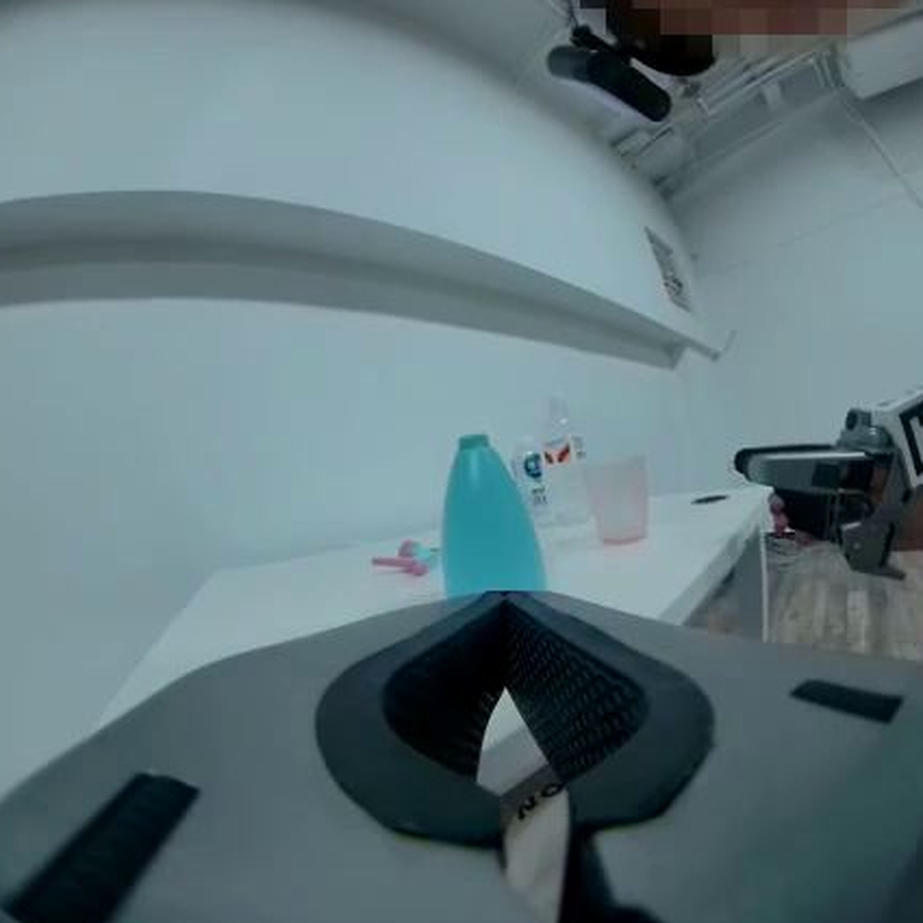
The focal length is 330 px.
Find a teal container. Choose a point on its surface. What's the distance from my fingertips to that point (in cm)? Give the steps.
Where the fingertips would meet: at (521, 583), depth: about 11.0 cm
Teal container: at (491, 548), depth: about 22.9 cm
Forward = object depth - fingertip depth = 22.9 - 11.0 = 11.9 cm
Right of the fingertips: about -1.3 cm
Down from the fingertips: about 3.0 cm
Total distance = sqrt(forward^2 + right^2 + down^2) = sqrt(11.9^2 + (-1.3)^2 + 3.0^2) = 12.3 cm
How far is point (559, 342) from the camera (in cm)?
124.9
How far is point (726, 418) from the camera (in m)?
2.211
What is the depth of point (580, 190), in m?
1.366
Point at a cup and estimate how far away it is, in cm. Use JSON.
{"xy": [617, 489], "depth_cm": 35.7}
